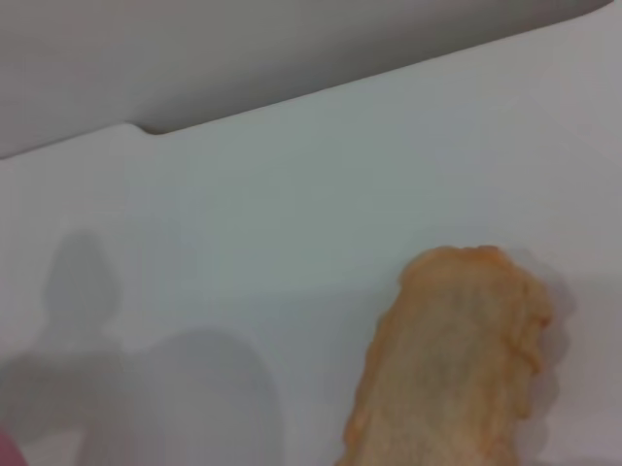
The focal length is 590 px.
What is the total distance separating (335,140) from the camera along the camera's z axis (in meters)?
0.35

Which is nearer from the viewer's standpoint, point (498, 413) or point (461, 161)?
point (498, 413)

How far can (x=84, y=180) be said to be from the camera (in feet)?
1.61

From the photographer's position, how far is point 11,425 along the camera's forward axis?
404 millimetres

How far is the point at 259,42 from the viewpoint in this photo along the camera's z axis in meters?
0.38

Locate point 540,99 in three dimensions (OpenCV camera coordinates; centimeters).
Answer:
(10.9, -6.6, 28.9)

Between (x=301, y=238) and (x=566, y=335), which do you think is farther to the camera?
(x=301, y=238)

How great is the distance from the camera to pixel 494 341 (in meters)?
0.22

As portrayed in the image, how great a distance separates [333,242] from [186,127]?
8.37 inches

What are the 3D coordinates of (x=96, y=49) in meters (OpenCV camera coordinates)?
(-0.150, -0.126, 0.402)

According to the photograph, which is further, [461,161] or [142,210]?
[142,210]

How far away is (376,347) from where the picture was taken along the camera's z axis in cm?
24.4

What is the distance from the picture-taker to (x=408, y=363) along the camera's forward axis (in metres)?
0.23

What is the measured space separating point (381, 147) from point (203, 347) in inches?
6.02

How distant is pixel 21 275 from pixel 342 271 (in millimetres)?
307

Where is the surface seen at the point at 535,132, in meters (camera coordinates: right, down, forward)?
(0.104, -0.049, 0.283)

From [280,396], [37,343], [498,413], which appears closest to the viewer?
[498,413]

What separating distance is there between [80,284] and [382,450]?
11.72 inches

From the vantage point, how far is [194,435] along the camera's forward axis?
0.31 metres

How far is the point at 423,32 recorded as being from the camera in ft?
1.17

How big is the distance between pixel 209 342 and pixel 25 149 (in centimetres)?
33.9

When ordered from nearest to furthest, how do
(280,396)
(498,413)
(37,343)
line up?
(498,413), (280,396), (37,343)

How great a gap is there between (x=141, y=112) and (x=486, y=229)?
0.31m
